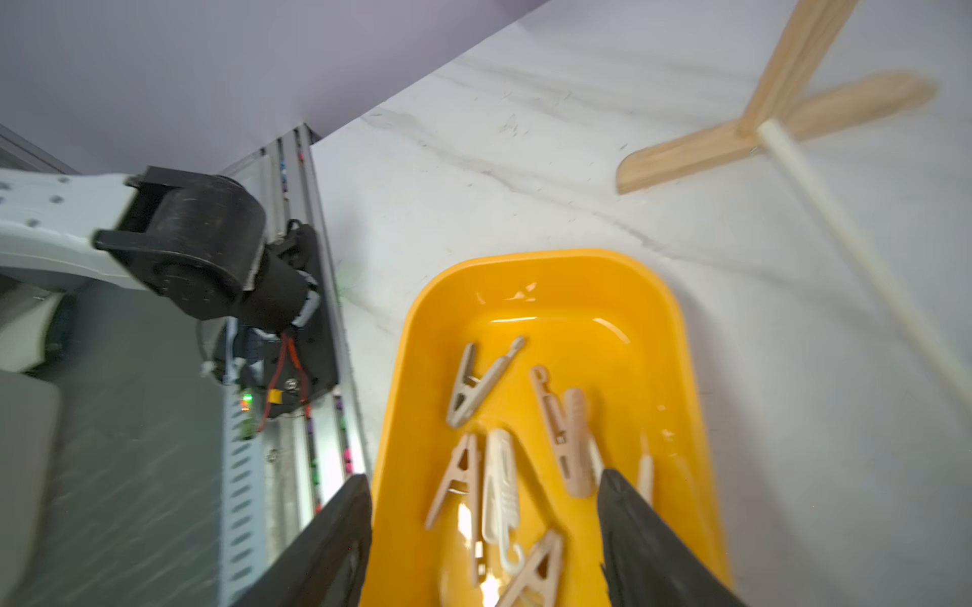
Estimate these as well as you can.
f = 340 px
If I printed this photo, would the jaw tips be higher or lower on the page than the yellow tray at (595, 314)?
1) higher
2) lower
2
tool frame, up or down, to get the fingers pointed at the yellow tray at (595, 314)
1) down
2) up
1
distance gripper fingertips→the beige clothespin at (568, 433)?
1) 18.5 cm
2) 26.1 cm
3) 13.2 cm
3
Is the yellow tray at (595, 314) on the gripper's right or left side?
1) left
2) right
2
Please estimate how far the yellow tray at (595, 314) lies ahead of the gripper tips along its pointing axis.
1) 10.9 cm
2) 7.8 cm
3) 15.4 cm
3
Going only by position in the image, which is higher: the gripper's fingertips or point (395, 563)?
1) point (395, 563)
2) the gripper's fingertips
2
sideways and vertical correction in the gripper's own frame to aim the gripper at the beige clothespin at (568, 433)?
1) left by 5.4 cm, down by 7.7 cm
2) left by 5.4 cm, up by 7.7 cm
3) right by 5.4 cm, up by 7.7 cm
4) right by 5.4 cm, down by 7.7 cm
4
